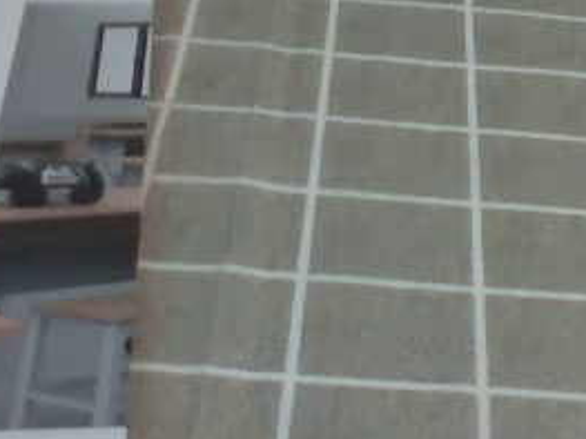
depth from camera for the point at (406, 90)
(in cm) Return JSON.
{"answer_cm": 44.4}
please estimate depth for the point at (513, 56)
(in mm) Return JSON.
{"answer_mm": 465}
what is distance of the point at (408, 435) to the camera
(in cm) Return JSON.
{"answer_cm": 32.5}
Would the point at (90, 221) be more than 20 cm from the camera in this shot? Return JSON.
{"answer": true}
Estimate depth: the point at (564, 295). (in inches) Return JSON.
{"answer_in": 14.5}
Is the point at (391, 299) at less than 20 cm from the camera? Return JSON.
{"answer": false}
